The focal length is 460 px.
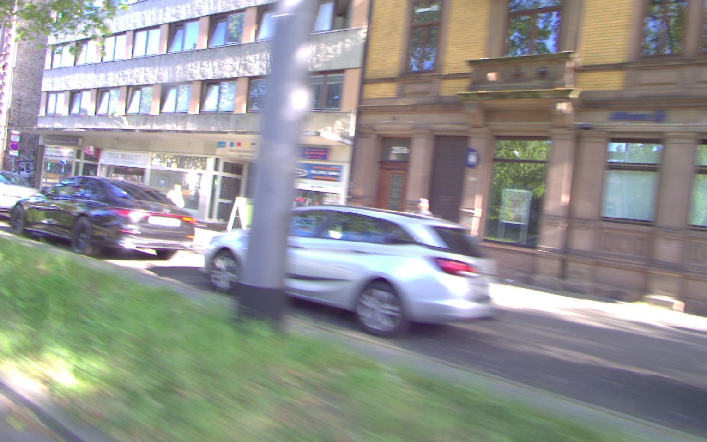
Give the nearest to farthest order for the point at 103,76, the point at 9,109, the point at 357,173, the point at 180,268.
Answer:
the point at 180,268, the point at 357,173, the point at 103,76, the point at 9,109

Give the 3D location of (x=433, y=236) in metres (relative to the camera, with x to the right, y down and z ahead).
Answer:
(0.95, 0.18, 5.34)

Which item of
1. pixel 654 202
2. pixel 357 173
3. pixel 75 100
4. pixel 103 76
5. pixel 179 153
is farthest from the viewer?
pixel 75 100

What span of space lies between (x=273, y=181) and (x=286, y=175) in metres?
0.14

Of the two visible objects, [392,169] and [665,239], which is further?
[392,169]

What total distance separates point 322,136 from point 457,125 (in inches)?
163

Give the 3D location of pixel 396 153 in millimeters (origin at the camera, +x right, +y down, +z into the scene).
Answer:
(1485, -2200, 15400)

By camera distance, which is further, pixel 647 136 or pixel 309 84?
pixel 647 136

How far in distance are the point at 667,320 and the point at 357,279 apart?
7264 mm

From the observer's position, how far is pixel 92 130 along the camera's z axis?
2194 cm

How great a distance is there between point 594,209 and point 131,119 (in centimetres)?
2111

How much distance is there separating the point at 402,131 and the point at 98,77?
62.2ft

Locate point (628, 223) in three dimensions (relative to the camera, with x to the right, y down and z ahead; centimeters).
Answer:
(684, 6, 1108)

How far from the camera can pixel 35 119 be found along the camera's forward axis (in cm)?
3280

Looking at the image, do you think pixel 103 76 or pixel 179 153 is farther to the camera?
pixel 103 76

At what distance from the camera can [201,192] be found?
64.6 ft

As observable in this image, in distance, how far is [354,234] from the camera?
20.5 ft

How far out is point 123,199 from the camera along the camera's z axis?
865 cm

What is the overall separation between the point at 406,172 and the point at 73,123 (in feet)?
69.1

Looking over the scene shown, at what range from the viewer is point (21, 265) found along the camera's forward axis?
20.9ft

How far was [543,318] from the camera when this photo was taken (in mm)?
7896

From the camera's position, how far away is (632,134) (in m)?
11.0

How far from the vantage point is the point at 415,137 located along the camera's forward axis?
14142mm
